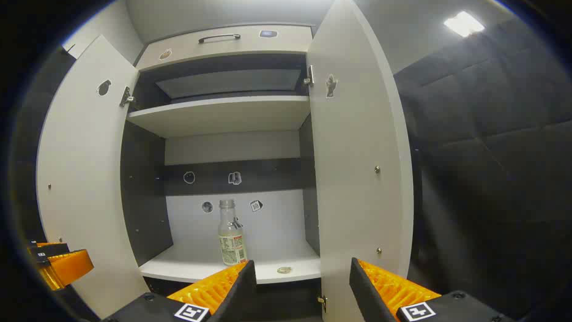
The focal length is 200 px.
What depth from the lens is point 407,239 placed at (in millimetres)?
136

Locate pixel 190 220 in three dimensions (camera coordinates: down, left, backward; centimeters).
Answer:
(22.1, 33.5, -58.8)

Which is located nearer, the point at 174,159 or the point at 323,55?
the point at 323,55

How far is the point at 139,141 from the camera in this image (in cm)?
44.2

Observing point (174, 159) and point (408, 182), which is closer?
point (408, 182)

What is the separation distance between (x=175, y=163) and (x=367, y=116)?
2.069 feet

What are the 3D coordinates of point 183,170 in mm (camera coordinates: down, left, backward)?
(29, 356, -608)

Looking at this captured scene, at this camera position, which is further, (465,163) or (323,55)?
(465,163)

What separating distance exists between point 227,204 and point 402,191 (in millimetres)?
369

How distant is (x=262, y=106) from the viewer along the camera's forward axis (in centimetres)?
45.8

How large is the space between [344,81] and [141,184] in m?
0.569

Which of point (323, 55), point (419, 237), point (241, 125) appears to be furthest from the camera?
point (419, 237)

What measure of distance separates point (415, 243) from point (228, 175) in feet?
3.262

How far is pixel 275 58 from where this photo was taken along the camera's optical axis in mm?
453

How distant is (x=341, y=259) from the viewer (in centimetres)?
26.9

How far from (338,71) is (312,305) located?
2.138ft

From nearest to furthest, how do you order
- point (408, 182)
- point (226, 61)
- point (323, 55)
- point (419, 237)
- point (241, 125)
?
point (408, 182), point (323, 55), point (226, 61), point (241, 125), point (419, 237)

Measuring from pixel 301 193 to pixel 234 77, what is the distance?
1.592 ft

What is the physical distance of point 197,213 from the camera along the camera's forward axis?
0.597m

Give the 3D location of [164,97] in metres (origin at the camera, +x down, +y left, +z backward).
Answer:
(-0.264, 0.428, -0.555)

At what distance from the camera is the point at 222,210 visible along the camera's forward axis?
1.372 ft

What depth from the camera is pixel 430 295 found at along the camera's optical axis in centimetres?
5.9

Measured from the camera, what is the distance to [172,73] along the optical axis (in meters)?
0.439
